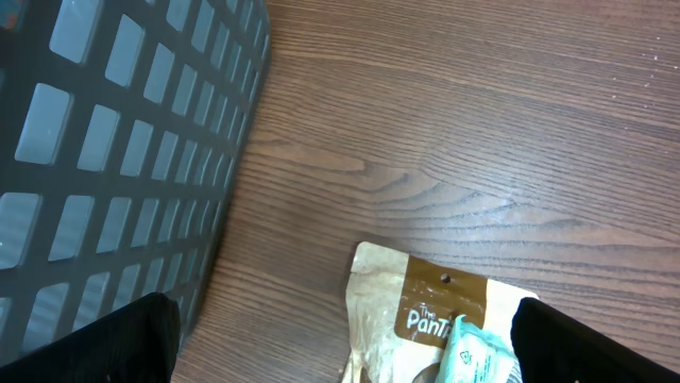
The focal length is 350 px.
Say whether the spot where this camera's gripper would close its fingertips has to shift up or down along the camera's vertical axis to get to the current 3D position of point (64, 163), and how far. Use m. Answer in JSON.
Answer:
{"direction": "up", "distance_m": 0.044}

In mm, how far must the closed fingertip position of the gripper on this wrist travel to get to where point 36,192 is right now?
107

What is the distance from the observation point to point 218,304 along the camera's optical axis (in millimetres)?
319

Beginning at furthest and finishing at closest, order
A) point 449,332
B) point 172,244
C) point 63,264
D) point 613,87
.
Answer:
point 613,87 > point 449,332 > point 172,244 > point 63,264

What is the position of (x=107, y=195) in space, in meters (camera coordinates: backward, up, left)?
(-0.146, -0.001, 0.100)

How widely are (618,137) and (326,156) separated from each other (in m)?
0.245

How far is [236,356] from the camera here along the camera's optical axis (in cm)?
31.4

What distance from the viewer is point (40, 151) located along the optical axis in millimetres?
110

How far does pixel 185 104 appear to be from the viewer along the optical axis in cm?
18.6

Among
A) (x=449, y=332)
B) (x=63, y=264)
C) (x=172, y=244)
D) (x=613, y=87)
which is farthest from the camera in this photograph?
(x=613, y=87)

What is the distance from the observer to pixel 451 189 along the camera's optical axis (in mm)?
297

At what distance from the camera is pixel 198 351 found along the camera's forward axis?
1.046ft

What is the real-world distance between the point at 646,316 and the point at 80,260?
1.248 ft

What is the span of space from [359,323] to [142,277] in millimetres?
160

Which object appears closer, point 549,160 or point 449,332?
point 449,332

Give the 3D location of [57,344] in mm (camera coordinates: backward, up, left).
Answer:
(-65, -29, 54)

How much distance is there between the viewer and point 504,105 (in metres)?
0.296

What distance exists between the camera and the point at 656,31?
28.4 cm

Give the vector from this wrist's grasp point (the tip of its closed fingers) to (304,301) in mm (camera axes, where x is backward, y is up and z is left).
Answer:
(-213, -64, 32)

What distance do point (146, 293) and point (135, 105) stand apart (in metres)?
0.110

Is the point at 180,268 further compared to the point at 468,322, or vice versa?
the point at 468,322

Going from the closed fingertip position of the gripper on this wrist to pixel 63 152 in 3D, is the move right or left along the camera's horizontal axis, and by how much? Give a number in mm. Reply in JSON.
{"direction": "left", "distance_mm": 95}

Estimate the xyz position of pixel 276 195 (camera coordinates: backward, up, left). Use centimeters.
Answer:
(-31.8, -0.2, 5.9)

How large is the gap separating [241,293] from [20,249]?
8.54 inches

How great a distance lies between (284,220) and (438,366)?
17.2 centimetres

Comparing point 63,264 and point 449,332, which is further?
point 449,332

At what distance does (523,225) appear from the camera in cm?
28.8
